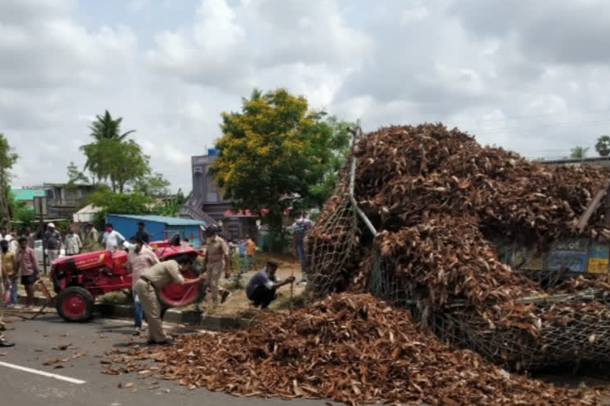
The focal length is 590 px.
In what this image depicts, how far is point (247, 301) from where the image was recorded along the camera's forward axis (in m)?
10.6

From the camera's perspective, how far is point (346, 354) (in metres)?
5.99

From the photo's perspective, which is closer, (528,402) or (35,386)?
(528,402)

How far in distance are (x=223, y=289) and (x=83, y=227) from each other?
21704 mm

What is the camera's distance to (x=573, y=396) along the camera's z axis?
5.36 metres

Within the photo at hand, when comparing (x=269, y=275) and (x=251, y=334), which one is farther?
(x=269, y=275)

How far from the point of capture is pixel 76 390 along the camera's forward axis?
595 cm

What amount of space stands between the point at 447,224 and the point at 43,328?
6.84 meters

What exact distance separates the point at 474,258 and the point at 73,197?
6085cm

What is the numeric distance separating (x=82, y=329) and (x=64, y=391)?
154 inches

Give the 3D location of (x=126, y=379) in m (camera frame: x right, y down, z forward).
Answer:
(-1.92, 1.91, 6.35)

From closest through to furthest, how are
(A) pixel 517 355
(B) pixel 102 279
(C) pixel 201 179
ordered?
(A) pixel 517 355 → (B) pixel 102 279 → (C) pixel 201 179

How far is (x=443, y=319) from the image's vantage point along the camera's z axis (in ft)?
21.7

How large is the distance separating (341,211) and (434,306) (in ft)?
7.81

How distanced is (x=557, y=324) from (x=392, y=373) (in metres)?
1.81

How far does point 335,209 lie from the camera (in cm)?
868

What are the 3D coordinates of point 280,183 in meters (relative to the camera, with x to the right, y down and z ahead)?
(-1.10, -0.86, 26.45)

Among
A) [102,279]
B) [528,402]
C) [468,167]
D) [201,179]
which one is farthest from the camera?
[201,179]

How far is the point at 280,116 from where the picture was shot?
87.2 ft

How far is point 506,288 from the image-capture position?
6548mm

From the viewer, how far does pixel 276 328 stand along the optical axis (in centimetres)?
664

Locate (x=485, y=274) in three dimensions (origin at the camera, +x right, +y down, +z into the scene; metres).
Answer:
(2.05, 0.81, 6.69)

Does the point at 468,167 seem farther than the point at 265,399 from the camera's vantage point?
Yes
